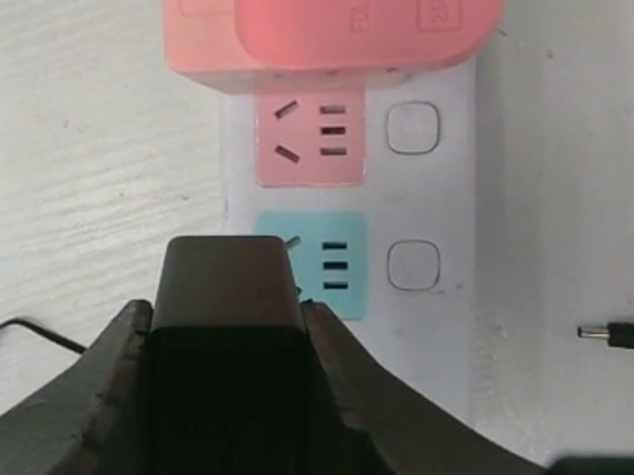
The distance between the lens and pixel <50, 441> is 0.080 m.
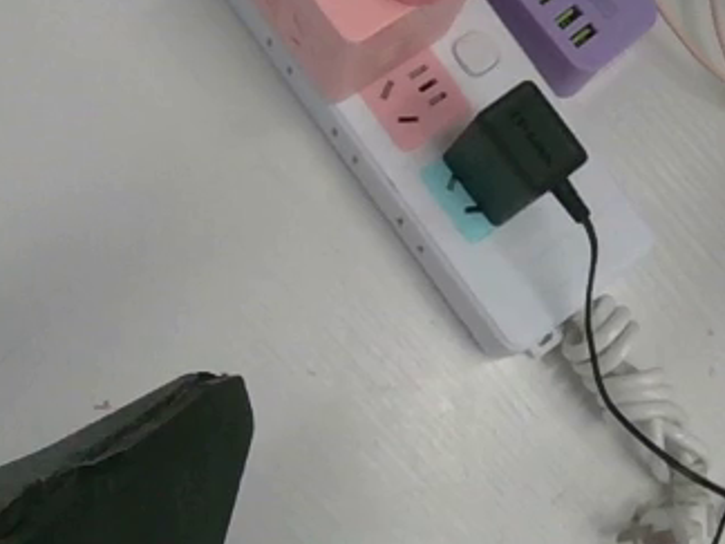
The distance between the lens and pixel <491, 128> is 0.302 m.
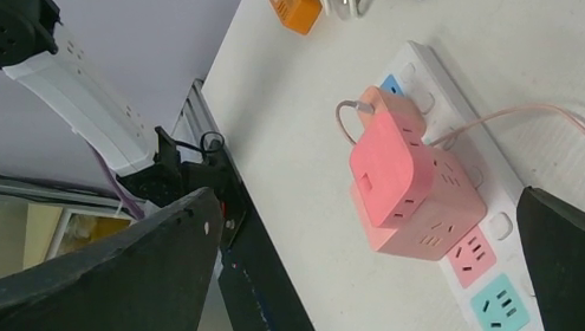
The distance between the lens and pixel <524, 62> is 0.355 m.
